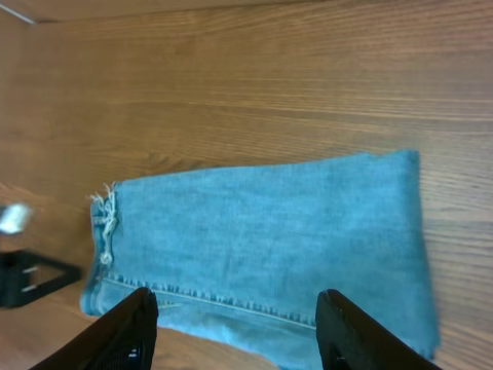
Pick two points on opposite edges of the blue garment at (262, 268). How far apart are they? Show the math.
Actual size ≈ 46.2 cm
Endpoints: (86, 286), (424, 253)
Apparent size = √((424 − 86)² + (286 − 253)²) = 340 px
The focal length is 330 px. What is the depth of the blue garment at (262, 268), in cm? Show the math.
Depth = focal length × actual size ÷ apparent size = 330 × 46.2 ÷ 340 = 44.8 cm
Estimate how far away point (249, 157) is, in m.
0.48
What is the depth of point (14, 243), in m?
0.68
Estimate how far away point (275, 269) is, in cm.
41.8
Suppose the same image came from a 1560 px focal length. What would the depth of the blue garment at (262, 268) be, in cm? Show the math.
Depth = focal length × actual size ÷ apparent size = 1560 × 46.2 ÷ 340 = 212.0 cm
